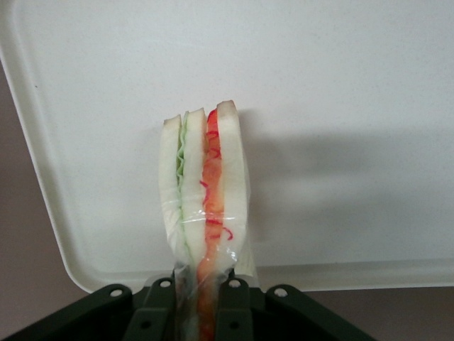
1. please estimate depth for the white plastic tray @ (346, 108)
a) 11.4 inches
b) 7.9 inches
b
